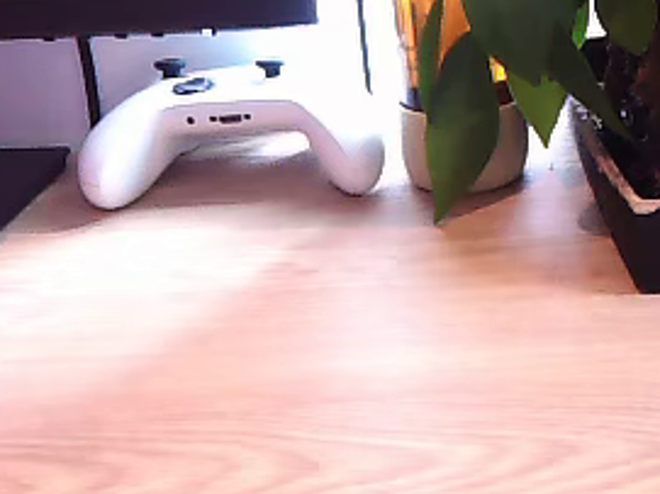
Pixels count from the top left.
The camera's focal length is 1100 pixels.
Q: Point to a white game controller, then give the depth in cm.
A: x=230, y=127, 58 cm
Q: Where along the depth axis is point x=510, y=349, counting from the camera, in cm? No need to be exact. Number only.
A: 41
